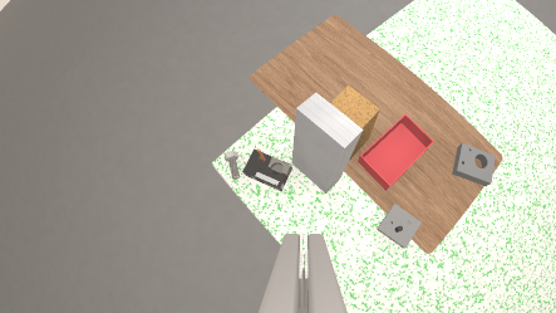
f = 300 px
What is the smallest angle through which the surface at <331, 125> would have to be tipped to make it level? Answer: 11°
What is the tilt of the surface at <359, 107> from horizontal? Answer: 0°
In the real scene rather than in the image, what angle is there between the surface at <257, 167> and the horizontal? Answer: 1°
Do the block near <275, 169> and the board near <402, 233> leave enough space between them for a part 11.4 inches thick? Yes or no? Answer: No
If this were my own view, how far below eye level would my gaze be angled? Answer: 70°
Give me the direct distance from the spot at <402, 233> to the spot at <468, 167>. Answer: 7.5 inches
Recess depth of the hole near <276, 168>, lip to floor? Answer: 0.4 inches
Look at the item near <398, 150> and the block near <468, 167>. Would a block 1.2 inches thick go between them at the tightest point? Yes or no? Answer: Yes
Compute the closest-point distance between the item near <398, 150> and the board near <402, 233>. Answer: 1.2 inches
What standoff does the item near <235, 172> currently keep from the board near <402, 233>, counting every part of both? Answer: 10.9 inches
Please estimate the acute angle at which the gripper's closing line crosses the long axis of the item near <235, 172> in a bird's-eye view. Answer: 72°
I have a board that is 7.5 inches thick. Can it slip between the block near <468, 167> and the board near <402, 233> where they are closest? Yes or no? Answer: No
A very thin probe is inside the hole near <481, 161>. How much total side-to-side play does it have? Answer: 1.2 inches
